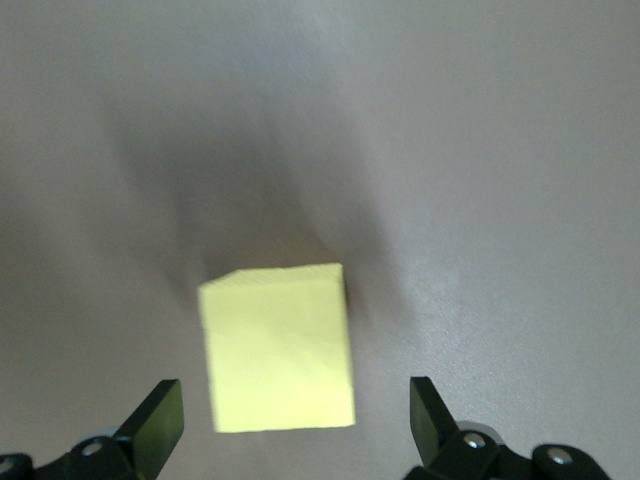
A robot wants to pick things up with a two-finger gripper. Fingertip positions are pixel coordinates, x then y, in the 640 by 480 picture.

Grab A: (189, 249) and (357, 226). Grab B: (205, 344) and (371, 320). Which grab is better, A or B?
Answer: B

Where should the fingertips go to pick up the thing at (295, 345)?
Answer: [[198, 336], [379, 334]]

